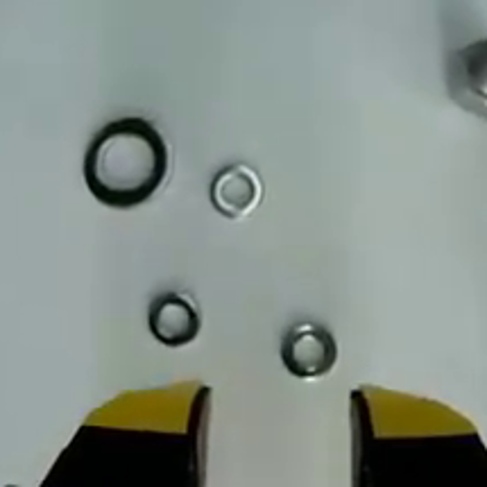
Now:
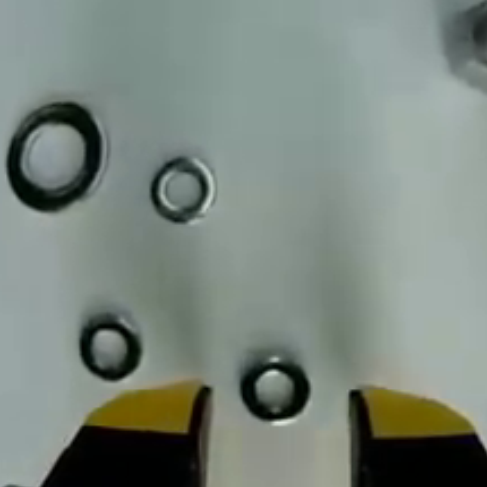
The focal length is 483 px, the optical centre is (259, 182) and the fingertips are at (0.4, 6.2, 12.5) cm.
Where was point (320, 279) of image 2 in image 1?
[343, 271]
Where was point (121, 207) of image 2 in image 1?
[184, 204]
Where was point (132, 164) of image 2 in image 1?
[193, 169]
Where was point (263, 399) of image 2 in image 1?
[300, 358]
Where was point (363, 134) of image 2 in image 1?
[378, 149]
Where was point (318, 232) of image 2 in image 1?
[342, 231]
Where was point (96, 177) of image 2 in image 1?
[163, 179]
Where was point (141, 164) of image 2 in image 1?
[201, 169]
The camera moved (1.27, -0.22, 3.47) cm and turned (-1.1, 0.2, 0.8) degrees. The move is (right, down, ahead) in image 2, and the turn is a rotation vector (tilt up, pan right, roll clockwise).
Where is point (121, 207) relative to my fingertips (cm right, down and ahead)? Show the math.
Same point in image 1: (184, 204)
Lens distortion: small
Corrected for the turn = (184, 204) rotated by (1.1, -0.2, -0.8) degrees = (183, 196)
Disparity in x = 183 − 121 = 62 px
Pixels from centre = 183 − 259 = -76 px
Depth = (focal length × move right − pixels from centre × move ahead) ÷ disparity = (483 × 1.27 − (-76) × 3.47) ÷ 62 = (613.41 − (-263.72)) ÷ 62 = 877.13 ÷ 62 = 14.1 cm
Right of the camera ≈ -4.2 cm
Down from the camera ≈ 0.7 cm
From the fingertips = (right, down, depth) − fingertips = (-4.2, 0.7, 14.1) − (0.4, 6.2, 12.5) = (-4.6, -5.5, 1.6) cm
Between the fingers? no
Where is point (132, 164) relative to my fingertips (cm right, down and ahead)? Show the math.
Same point in image 1: (193, 169)
Lens distortion: small
Corrected for the turn = (193, 169) rotated by (1.1, -0.2, -0.8) degrees = (191, 161)
Disparity in x = 191 − 132 = 59 px
Pixels from centre = 191 − 259 = -68 px
Depth = (focal length × move right − pixels from centre × move ahead) ÷ disparity = (483 × 1.27 − (-68) × 3.47) ÷ 59 = (613.41 − (-235.96)) ÷ 59 = 849.37 ÷ 59 = 14.4 cm
Right of the camera = (x − centre x) × depth ÷ focal length = (132 − 259) × 14.4 ÷ 483 = -3.8 cm
Down from the camera = (y − centre y) × depth ÷ focal length = (164 − 182) × 14.4 ÷ 483 = -0.5 cm
From the fingertips = (right, down, depth) − fingertips = (-3.8, -0.5, 14.4) − (0.4, 6.2, 12.5) = (-4.2, -6.7, 1.9) cm
Between the fingers? no
